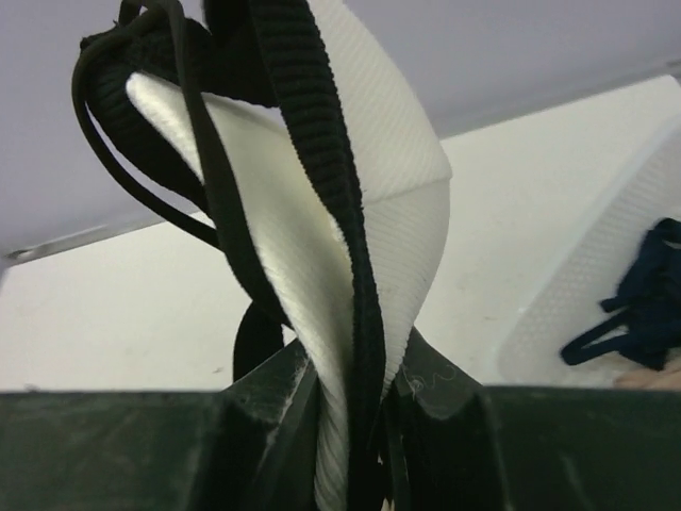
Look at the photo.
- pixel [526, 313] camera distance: 15.0 in.
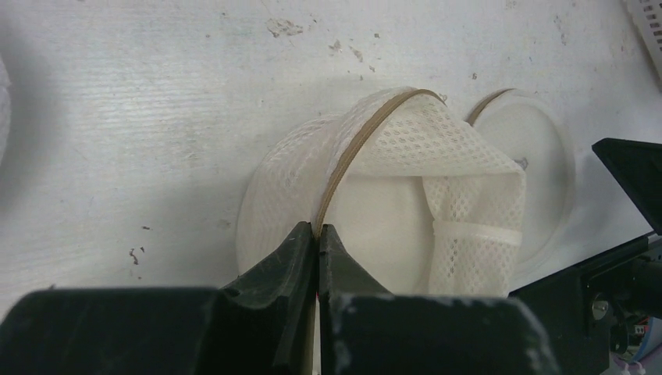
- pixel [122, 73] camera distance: 6.6 in.
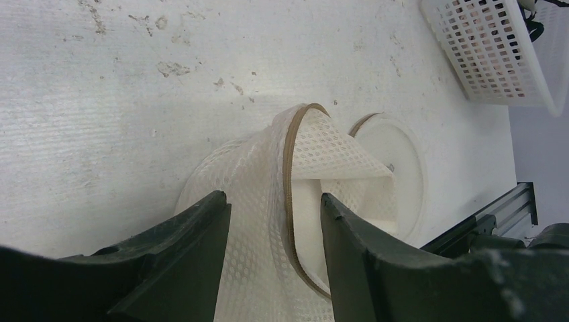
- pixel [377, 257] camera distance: 2.6 in.
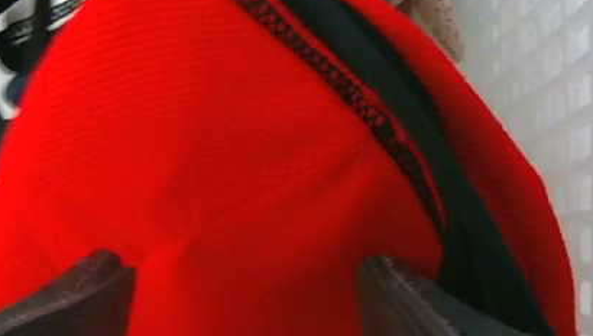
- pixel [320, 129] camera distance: 5.4 in.
